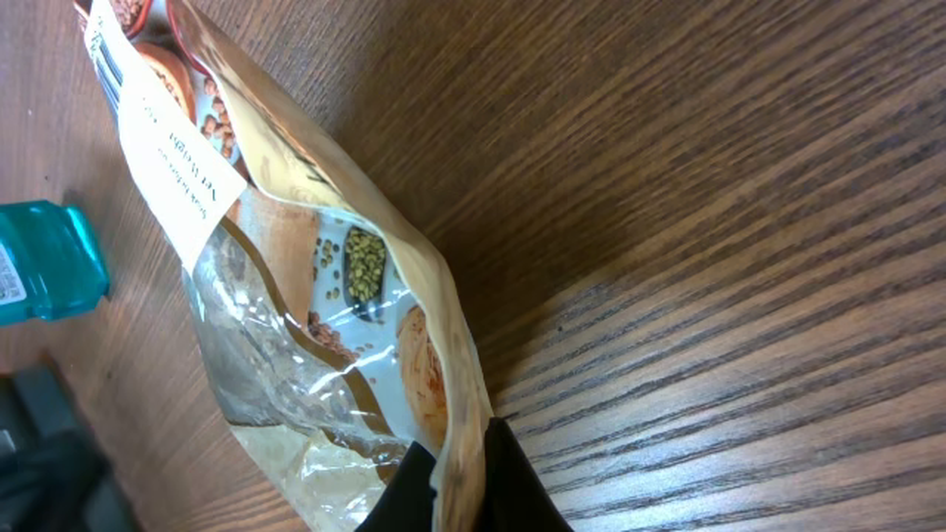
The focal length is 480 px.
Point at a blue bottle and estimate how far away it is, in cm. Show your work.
Pixel: (53, 275)
Edges: (54, 204), (54, 318)
Apparent size = 318 - 204 = 114 px
True size ≈ 7.0 cm
Distance from the camera = focal length * true size / apparent size = 480 * 7.0 / 114 = 29.5 cm
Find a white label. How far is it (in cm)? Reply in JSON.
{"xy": [188, 182], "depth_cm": 9.6}
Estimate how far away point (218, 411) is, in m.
0.255
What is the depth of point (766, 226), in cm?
9.1
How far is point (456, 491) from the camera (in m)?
0.068
